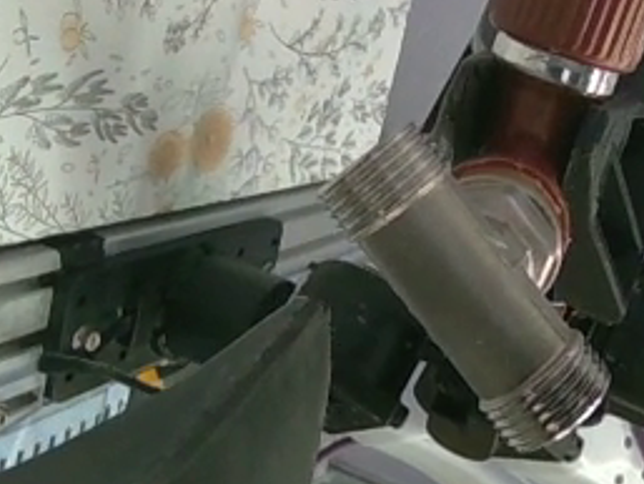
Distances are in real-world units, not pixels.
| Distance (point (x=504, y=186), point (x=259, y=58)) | 40.3 centimeters |
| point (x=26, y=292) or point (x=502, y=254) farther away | Point (x=26, y=292) |
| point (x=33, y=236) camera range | 47.5 centimeters |
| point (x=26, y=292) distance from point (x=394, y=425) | 18.6 centimeters |
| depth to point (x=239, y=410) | 10.4 centimeters |
